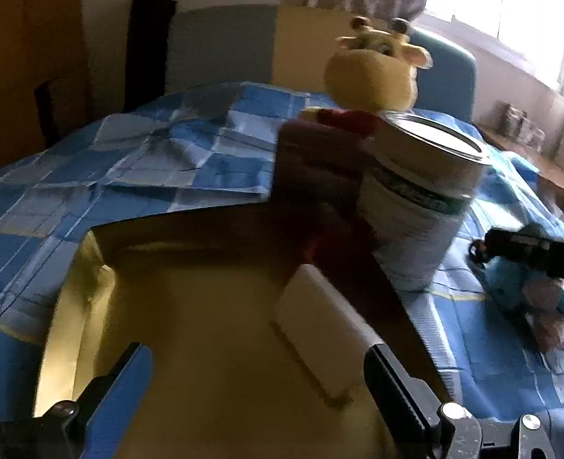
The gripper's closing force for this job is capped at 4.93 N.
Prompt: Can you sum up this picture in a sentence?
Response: A gripper hovers over an open box with a small white block-like item inside, set on a blue checked bedspread near a pale cylindrical container and some plush toys.

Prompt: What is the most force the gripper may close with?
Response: The gripper may close with at most 4.93 N.

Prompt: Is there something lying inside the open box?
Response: Yes, a small white item.

Prompt: Could you tell me how far apart the blue-and-cream headboard at <450, 67> and the yellow plush giraffe at <374, 67> really are? Reply in plain English.
Response: Around 0.889 metres.

Prompt: The white rectangular block at <319, 317>: less than 0.1 metres from camera? True or false?
Response: false

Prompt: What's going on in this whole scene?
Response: An open, gold-toned box sits on a bed with a blue and white checked cover, and a small white item lies inside it. Behind it are a pale cylindrical container and a yellow giraffe-like plush, with a padded headboard further back. Dark gripper parts show along the bottom edge.

